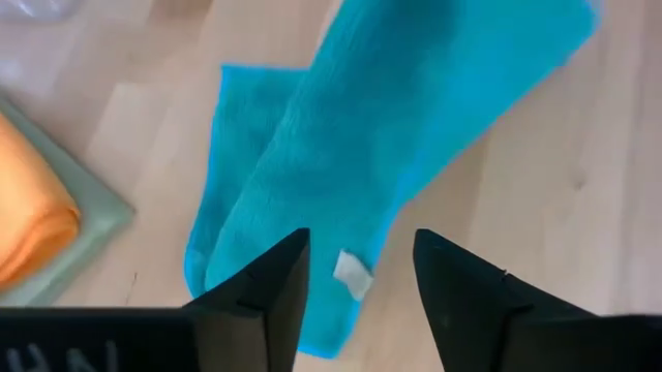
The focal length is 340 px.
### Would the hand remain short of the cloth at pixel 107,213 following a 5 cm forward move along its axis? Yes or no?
Yes

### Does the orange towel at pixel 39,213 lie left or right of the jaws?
Left

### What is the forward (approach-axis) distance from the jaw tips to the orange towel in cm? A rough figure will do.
Approximately 8 cm

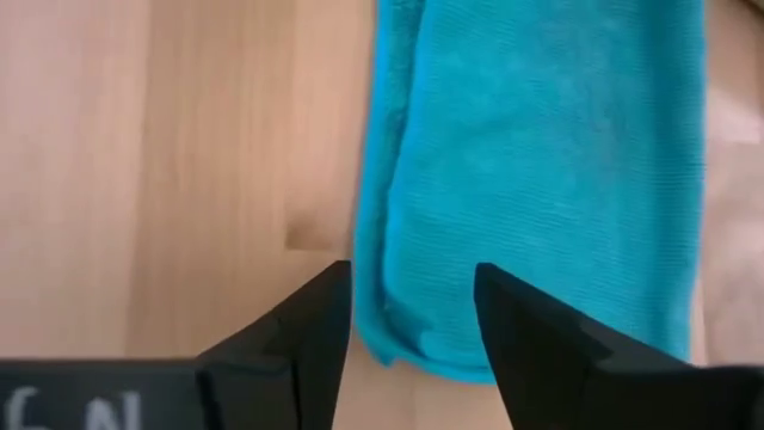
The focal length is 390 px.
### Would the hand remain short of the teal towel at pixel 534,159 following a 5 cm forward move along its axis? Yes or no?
Yes

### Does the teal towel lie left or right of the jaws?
Right

